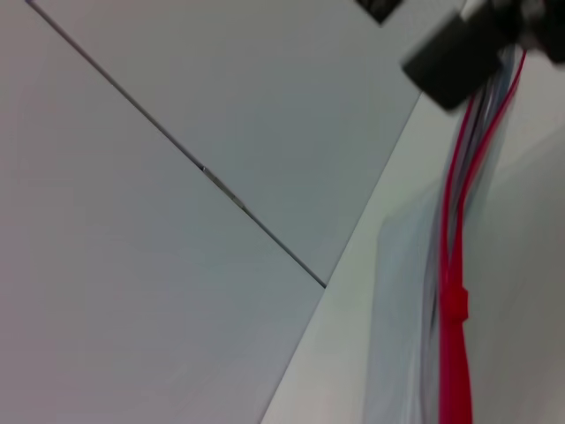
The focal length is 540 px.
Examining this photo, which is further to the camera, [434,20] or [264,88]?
[434,20]

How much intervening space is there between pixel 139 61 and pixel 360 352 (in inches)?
10.59

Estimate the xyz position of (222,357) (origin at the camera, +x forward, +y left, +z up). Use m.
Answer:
(0.415, 0.041, -0.110)

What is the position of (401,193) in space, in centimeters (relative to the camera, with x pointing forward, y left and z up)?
(50.5, -11.7, 1.9)

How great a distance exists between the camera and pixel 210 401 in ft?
1.342

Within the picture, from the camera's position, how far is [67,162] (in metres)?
0.330

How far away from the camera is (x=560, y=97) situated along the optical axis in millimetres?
455

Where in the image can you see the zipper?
[456,371]

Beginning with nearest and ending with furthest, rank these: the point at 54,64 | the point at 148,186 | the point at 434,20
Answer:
the point at 54,64 → the point at 148,186 → the point at 434,20

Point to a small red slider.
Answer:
(455, 305)

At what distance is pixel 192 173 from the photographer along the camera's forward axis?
38.7 cm

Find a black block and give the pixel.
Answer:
(455, 57)

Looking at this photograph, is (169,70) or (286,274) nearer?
(169,70)

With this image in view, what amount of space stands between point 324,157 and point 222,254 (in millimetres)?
137

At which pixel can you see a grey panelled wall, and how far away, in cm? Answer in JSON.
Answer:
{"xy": [176, 221], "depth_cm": 38.1}

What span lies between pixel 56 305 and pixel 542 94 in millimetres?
422

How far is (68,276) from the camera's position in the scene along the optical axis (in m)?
0.334

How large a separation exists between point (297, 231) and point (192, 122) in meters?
0.137

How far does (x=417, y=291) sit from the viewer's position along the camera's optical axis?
425 millimetres

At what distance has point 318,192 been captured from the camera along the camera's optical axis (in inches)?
18.77

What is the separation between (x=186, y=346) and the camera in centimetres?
39.2
